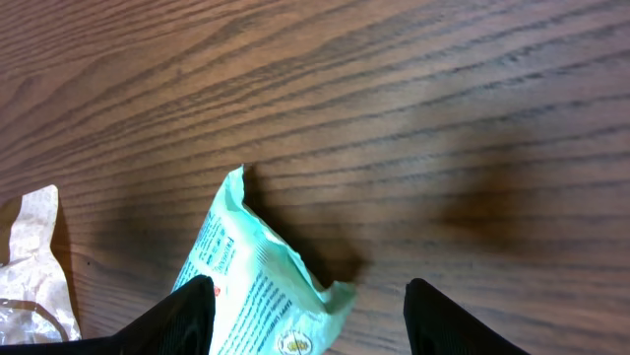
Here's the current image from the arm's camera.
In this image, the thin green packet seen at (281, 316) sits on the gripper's left.
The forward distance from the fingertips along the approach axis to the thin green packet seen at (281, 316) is 1.3 cm.
